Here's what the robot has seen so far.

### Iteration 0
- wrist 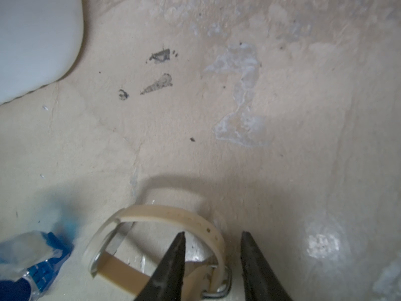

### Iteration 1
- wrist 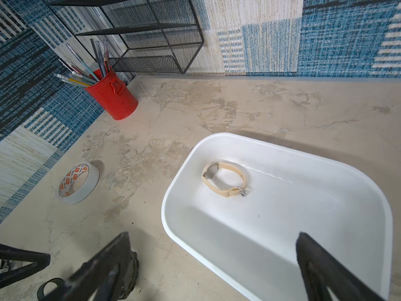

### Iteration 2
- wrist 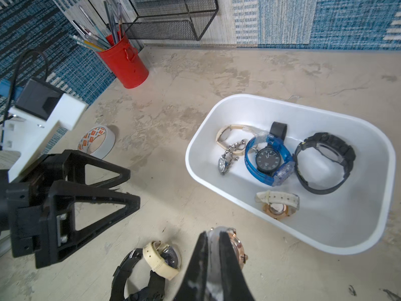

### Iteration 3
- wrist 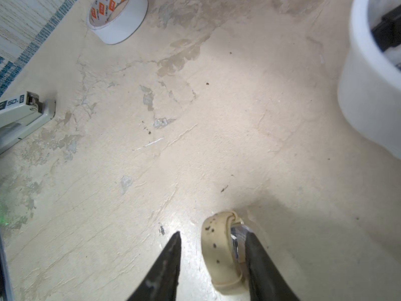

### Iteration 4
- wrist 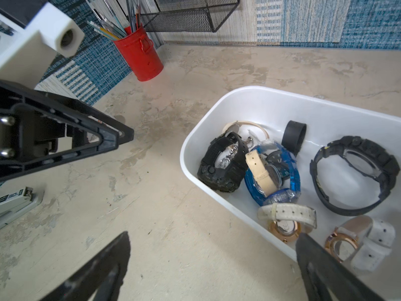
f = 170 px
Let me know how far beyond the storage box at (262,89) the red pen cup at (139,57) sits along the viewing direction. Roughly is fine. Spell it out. Two hundred forty-six millimetres.
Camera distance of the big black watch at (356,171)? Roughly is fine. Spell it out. One hundred ninety-seven millimetres.
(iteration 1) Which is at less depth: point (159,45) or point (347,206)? Point (347,206).
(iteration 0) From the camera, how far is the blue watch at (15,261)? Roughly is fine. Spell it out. One hundred eight millimetres.
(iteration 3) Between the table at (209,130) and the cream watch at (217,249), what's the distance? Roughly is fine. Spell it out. One hundred two millimetres.
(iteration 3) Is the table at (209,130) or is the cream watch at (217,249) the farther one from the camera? The table.
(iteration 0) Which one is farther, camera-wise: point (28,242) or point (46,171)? Point (46,171).
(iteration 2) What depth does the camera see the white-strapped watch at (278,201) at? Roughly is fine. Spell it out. One hundred ninety-eight millimetres.
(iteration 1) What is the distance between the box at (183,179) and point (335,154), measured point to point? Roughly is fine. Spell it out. Two hundred fifty-one millimetres.
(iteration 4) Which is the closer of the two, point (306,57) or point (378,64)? Point (378,64).
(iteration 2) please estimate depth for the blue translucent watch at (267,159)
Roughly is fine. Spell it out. Two hundred seventy-nine millimetres.
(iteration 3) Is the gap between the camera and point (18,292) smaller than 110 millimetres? Nope.
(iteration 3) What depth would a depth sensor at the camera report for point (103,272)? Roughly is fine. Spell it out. One hundred seventy millimetres.
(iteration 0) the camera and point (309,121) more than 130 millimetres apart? Nope.
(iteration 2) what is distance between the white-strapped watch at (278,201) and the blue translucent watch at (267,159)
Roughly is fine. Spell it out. Ninety-five millimetres.
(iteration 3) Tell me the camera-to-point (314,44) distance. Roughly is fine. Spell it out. One hundred forty-three millimetres.
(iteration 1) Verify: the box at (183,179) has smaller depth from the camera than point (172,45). Yep.
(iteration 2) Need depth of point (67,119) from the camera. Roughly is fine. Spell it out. One hundred eighty-three millimetres.
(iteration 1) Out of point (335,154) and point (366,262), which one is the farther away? Point (335,154).
